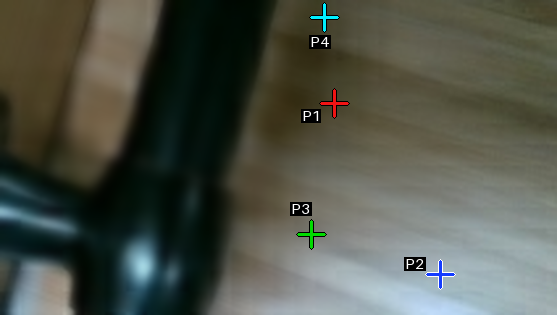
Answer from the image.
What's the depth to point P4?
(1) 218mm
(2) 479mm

(1) 218mm

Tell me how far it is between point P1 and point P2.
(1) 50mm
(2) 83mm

(1) 50mm

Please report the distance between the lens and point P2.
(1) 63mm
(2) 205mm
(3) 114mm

(2) 205mm

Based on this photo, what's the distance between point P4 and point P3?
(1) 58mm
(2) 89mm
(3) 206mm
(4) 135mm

(1) 58mm

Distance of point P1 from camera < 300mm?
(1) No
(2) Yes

(2) Yes

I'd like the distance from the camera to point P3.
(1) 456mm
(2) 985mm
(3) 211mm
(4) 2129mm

(3) 211mm

